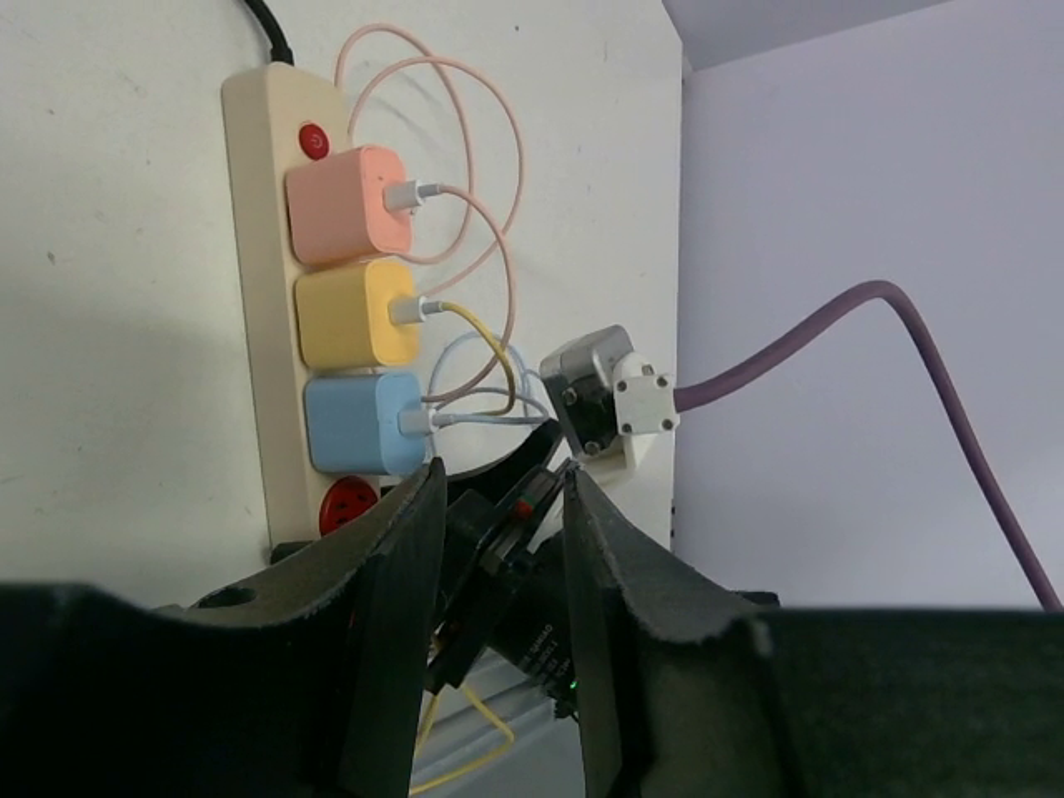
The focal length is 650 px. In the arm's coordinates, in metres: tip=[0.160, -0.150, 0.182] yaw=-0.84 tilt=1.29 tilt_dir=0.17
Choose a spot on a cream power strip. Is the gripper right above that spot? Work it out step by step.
Cream power strip: at (286, 115)
Spot straight below the gripper: (88, 464)
Gap right in the picture ≈ 0.057 m
Gap up in the picture ≈ 0.152 m
Picture right, in the arm's axes = (cos(yaw), sin(yaw)) = (cos(-0.84), sin(-0.84)) = (0.667, -0.745)
Picture up, in the arm's axes = (-sin(yaw), cos(yaw)) = (0.745, 0.667)
Move = gap right × picture right + gap up × picture up = 0.057 × (0.667, -0.745) + 0.152 × (0.745, 0.667) = (0.151, 0.059) m
Goal = tip + move = (0.160, -0.150) + (0.151, 0.059) = (0.311, -0.091) m
Distance to move = √(0.151² + 0.059²) = 0.162 m
Lined up (within 0.02 m)? 0.162 ≥ 0.02, so no
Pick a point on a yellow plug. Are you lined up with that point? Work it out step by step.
Yellow plug: at (349, 331)
Spot straight below the gripper: (88, 464)
Gap right in the picture ≈ 0.070 m
Gap up in the picture ≈ 0.056 m
Picture right, in the arm's axes = (cos(yaw), sin(yaw)) = (cos(-0.84), sin(-0.84)) = (0.667, -0.745)
Picture up, in the arm's axes = (-sin(yaw), cos(yaw)) = (0.745, 0.667)
Move = gap right × picture right + gap up × picture up = 0.070 × (0.667, -0.745) + 0.056 × (0.745, 0.667) = (0.088, -0.015) m
Goal = tip + move = (0.160, -0.150) + (0.088, -0.015) = (0.248, -0.165) m
Distance to move = √(0.088² + (-0.015)²) = 0.089 m
Lined up (within 0.02 m)? 0.089 ≥ 0.02, so no
